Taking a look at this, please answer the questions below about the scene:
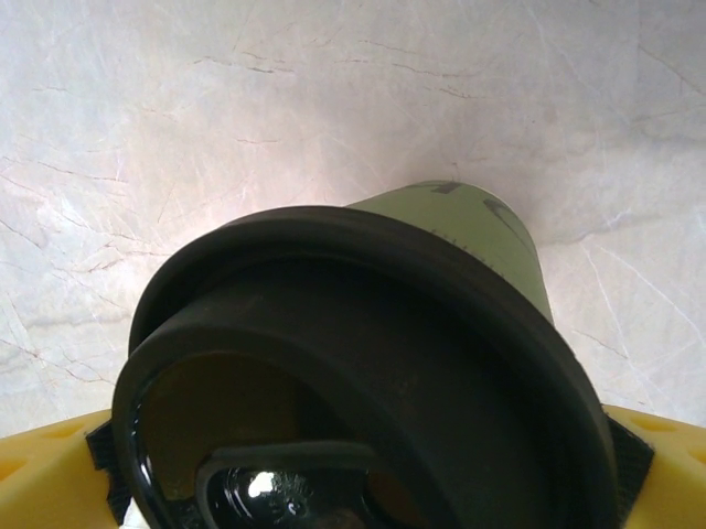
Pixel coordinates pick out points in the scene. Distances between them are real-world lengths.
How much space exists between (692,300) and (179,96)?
21.4cm

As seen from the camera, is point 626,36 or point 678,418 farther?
point 678,418

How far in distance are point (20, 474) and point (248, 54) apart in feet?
0.485

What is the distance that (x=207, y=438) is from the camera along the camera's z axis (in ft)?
0.264

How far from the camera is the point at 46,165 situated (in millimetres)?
194

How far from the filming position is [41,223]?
0.672ft

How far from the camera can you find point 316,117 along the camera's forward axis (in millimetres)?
165

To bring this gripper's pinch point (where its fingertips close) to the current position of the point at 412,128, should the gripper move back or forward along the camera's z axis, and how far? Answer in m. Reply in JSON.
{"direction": "forward", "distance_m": 0.068}

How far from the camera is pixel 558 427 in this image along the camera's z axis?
0.065 meters

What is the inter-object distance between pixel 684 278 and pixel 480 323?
144mm

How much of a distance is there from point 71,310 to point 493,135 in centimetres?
21.6

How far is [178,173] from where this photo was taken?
0.183 metres

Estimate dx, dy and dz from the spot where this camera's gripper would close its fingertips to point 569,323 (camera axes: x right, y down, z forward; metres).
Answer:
(0.089, -0.012, 0.082)

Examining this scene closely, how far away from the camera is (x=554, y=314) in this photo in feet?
0.573

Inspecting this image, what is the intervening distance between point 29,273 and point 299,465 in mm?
214

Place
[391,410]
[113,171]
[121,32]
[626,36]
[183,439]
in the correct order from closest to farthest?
[391,410], [183,439], [626,36], [121,32], [113,171]

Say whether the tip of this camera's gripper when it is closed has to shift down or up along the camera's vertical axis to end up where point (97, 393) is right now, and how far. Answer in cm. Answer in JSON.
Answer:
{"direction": "down", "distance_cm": 3.6}

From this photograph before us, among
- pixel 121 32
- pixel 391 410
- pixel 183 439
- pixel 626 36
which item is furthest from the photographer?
pixel 121 32

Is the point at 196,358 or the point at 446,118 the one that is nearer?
the point at 196,358

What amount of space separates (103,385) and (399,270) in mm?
230

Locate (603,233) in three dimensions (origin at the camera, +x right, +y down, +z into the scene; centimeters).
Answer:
(9.6, -1.2, 16.1)

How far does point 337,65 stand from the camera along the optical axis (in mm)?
157

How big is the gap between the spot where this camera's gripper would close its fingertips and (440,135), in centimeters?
11.1

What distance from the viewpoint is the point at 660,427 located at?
0.250 feet

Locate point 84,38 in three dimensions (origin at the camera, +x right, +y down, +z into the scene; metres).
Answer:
(-0.105, -0.091, 0.171)

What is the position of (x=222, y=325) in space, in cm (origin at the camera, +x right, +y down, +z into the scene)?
(-1.8, 0.9, 6.3)
